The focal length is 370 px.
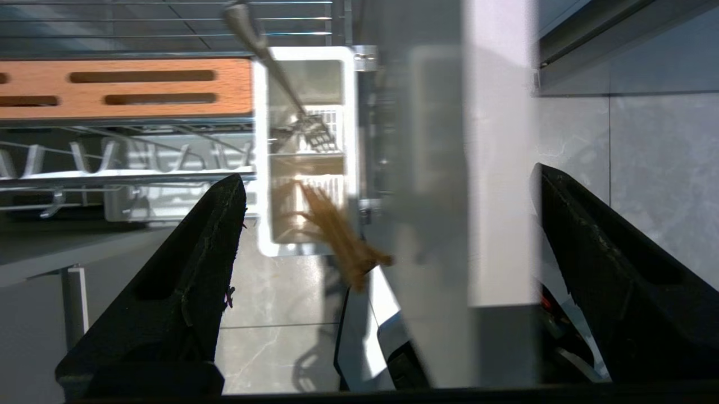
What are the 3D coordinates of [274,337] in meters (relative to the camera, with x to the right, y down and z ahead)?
(-0.207, 0.315, 0.893)

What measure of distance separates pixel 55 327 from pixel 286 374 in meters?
0.585

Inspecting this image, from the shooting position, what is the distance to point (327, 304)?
89.0 cm

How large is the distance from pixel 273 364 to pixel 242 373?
0.078 meters

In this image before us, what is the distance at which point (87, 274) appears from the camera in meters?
0.471

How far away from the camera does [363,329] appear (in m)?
0.630

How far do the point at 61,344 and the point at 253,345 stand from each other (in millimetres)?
507

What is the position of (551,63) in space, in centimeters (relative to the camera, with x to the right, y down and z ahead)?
(35.7, -27.1, 67.2)

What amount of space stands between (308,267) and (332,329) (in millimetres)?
169

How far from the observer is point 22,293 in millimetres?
382

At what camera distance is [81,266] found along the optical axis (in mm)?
462

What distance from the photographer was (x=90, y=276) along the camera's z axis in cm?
47.5

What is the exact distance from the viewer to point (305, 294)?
88.4cm

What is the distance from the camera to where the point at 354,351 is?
637 millimetres

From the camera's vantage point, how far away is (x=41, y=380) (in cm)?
39.3

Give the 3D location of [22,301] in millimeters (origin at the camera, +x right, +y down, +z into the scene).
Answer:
(-352, 97, 381)
